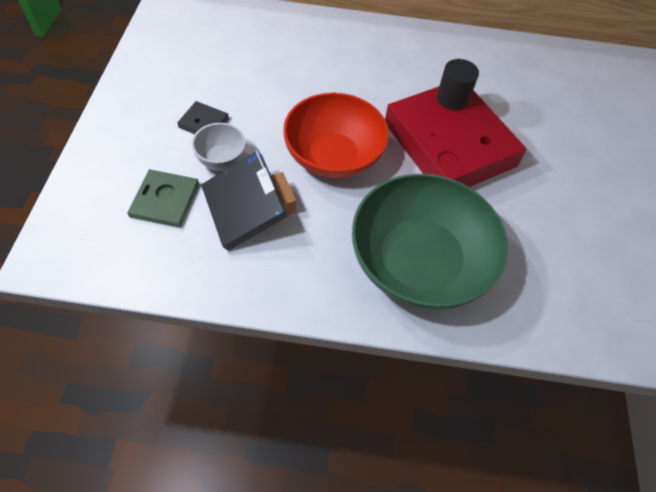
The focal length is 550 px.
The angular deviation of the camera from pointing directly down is 32°.
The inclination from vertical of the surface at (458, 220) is 57°.
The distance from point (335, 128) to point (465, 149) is 0.213 metres.
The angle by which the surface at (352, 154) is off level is 2°.
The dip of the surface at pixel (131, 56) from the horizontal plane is 0°.
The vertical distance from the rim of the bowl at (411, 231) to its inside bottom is 0.050 metres.
